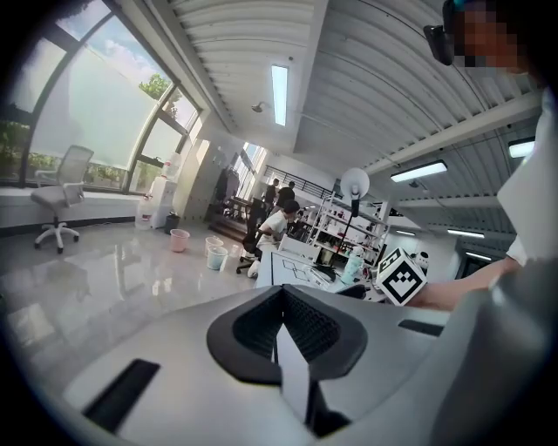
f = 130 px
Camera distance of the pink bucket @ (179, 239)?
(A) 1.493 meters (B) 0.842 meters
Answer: A
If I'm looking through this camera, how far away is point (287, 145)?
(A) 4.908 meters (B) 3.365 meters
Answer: B
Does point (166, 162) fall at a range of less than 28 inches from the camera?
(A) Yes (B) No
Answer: B
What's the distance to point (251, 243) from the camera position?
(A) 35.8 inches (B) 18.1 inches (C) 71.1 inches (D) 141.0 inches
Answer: C
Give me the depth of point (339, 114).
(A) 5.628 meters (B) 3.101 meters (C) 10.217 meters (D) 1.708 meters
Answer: D
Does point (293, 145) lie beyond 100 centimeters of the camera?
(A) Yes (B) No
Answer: A
